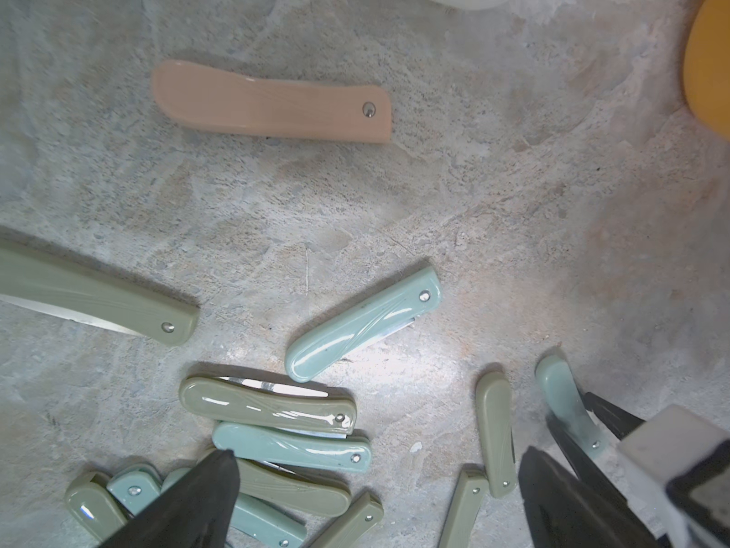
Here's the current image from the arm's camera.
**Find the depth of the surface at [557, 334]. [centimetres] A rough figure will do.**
19 centimetres

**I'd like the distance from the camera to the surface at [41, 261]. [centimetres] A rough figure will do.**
14 centimetres

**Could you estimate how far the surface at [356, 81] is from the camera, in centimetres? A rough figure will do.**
14 centimetres

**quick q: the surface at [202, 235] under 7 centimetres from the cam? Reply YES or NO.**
NO

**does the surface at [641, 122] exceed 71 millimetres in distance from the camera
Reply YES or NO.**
YES

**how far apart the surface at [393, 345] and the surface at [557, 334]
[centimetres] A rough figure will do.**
11 centimetres

